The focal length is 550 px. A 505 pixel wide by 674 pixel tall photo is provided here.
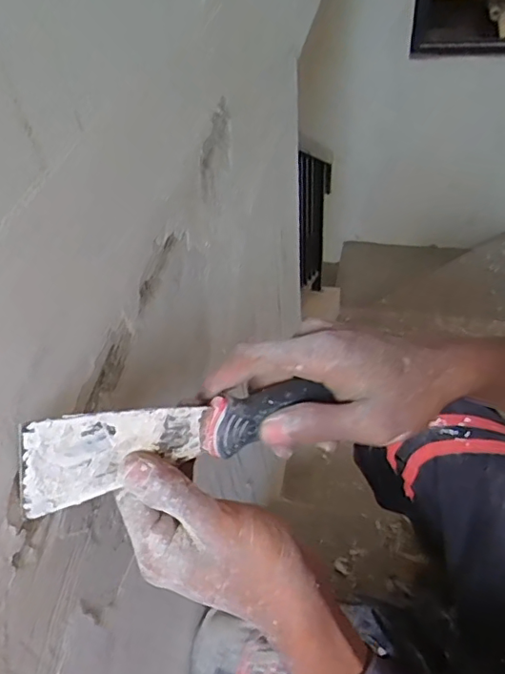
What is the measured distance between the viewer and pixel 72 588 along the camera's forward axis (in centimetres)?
28.8

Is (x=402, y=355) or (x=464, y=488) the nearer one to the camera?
(x=402, y=355)

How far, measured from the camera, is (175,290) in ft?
1.290

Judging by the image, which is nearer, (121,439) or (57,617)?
(121,439)

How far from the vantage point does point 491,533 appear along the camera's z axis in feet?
1.623

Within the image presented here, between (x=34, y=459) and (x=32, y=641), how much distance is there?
0.097 meters

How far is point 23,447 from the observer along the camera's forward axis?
21.9cm

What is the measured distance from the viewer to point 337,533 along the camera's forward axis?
852mm

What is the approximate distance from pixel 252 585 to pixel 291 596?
0.020 metres

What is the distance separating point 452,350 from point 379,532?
621mm

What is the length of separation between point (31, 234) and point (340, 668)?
0.244m

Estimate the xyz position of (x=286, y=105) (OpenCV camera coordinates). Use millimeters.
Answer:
(41, -286, 705)

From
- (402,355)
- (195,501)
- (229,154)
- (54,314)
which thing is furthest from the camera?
(229,154)

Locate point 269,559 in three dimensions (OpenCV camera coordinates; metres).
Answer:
(0.008, 0.104, 0.254)

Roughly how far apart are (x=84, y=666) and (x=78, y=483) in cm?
14.0

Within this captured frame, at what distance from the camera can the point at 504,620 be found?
1.596 ft

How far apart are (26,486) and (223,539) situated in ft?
0.297

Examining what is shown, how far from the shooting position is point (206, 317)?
480 millimetres

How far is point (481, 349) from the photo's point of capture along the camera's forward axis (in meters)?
0.327

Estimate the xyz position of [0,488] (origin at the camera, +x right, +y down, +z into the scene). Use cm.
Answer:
(-10.0, 6.0, 21.3)

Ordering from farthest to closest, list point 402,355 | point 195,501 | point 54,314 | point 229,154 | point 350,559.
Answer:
1. point 350,559
2. point 229,154
3. point 402,355
4. point 195,501
5. point 54,314

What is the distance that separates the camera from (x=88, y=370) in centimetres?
27.5
